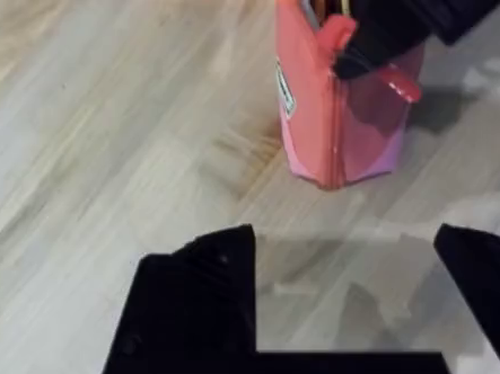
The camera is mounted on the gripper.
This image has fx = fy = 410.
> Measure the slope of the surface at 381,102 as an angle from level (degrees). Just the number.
62
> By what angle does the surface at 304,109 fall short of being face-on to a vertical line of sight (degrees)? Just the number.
75
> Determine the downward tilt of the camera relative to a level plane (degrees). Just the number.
76
